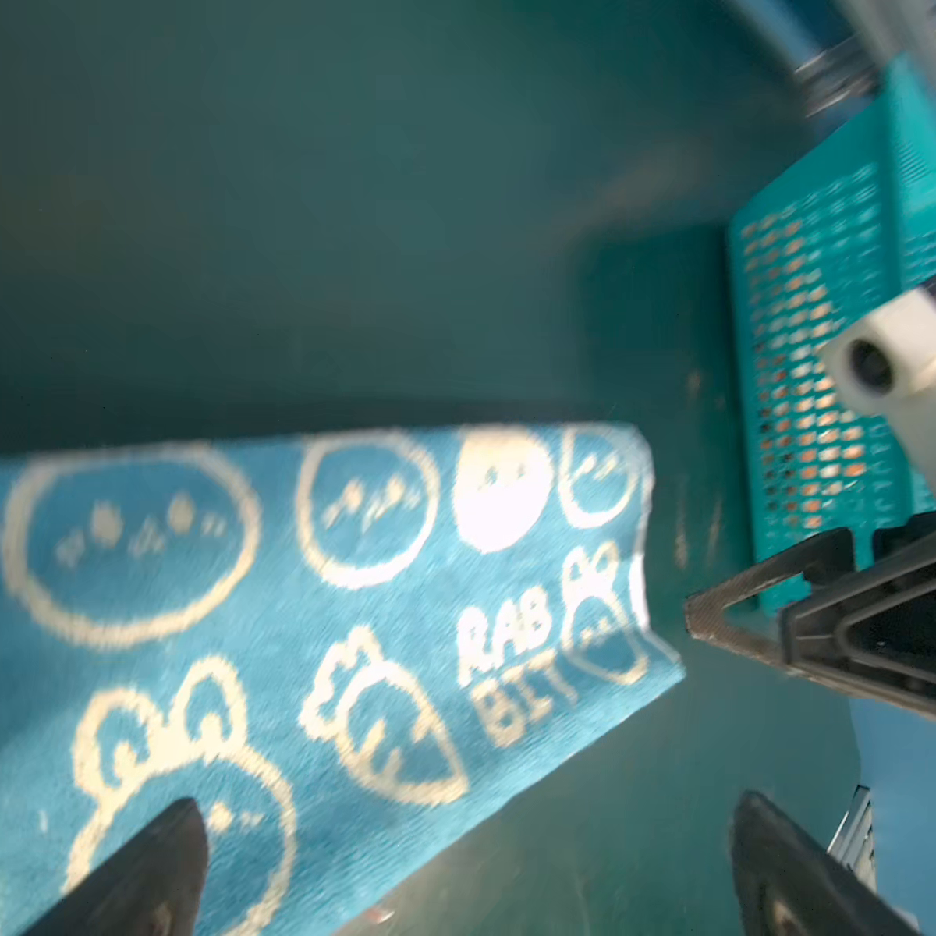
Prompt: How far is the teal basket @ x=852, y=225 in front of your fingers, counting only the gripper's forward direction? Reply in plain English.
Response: Roughly 26.4 centimetres ahead of the tips.

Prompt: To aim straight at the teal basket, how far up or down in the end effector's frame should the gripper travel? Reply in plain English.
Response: About 7.9 centimetres up.

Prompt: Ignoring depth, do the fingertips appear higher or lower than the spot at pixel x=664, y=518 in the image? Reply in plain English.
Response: The fingertips are lower in the image.

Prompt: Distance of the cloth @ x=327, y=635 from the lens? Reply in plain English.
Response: Somewhere near 15.6 centimetres.

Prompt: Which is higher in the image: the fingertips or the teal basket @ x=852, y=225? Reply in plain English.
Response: In the image, the teal basket @ x=852, y=225 appears higher than the fingertips.

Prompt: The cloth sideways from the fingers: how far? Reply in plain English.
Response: 4.1 centimetres left or so.

